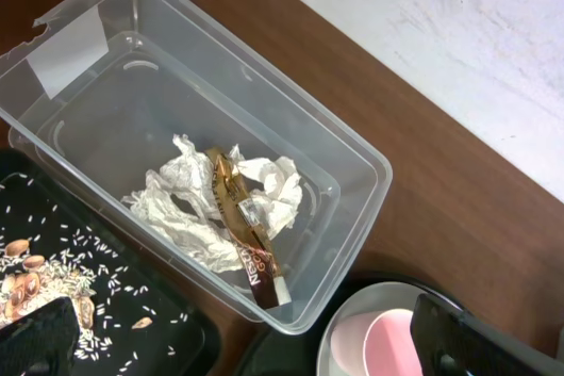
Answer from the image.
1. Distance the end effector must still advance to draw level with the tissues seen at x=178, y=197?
roughly 0.246 m
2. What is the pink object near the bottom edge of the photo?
It appears to be a pink cup.
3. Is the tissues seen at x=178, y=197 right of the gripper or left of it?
left
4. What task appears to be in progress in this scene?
The task appears to be clearing up by placing rubbish, such as crumpled paper and a wrapper, into a clear plastic container.
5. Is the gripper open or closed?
The gripper is open.
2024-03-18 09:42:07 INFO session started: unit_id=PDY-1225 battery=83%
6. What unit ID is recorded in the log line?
PDY-1225
